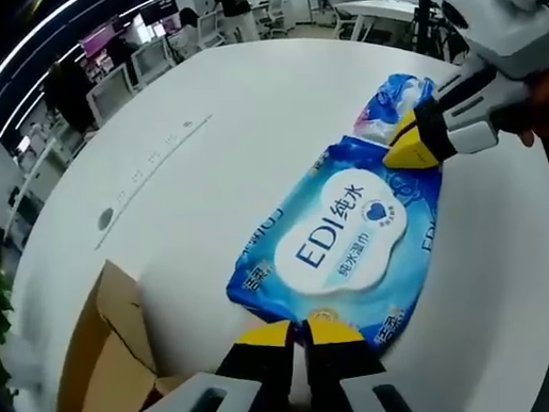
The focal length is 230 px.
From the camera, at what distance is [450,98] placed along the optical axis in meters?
0.115

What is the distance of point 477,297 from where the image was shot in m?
0.115

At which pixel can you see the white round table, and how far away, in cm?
[219,116], 34.4 cm

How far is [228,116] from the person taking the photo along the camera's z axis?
13.25 inches

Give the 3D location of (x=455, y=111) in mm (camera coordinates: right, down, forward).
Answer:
(111, -63, 98)

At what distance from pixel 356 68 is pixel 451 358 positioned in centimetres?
45.9

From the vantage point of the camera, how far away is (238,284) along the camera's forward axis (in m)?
0.141

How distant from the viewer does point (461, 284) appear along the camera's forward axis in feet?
0.416

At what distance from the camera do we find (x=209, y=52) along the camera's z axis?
0.724 meters

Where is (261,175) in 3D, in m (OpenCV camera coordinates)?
(-0.015, -0.033, 0.242)

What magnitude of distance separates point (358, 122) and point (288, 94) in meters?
0.175

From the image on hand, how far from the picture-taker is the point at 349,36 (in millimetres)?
1613

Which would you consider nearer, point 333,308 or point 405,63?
point 333,308

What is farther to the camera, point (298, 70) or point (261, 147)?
point (298, 70)

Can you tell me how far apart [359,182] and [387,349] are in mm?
131

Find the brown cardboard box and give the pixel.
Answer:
(101, 361)

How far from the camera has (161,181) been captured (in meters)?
0.288

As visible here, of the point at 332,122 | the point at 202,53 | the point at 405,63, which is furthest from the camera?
the point at 202,53

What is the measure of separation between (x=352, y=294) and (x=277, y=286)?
48 mm
